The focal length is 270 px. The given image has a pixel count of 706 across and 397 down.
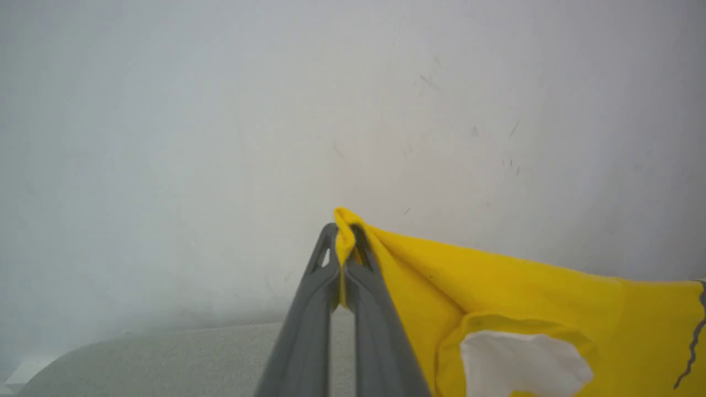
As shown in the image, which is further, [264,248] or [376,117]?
[264,248]

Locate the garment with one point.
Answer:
[496,298]

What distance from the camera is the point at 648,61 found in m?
0.368

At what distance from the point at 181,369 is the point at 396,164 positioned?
37.9cm

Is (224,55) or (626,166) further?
(626,166)

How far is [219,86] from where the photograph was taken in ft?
1.119

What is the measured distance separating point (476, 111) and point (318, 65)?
22.4cm

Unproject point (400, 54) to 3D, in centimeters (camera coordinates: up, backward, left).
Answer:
(17.1, -34.0, -6.1)

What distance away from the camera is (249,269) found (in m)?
0.446

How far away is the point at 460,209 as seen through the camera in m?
0.459

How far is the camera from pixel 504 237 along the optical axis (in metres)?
0.491

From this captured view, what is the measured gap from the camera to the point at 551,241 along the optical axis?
0.500 m

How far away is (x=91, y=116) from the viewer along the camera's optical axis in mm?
335

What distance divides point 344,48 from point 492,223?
37.6 cm

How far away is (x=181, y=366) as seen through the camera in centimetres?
31.2

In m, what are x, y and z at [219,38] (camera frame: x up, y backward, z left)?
(0.182, -0.320, 0.158)

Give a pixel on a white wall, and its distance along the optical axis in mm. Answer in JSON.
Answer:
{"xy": [275, 110], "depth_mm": 355}

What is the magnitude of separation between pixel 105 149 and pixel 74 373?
0.907 ft

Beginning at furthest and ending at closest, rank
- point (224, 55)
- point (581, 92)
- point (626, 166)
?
point (626, 166) → point (581, 92) → point (224, 55)
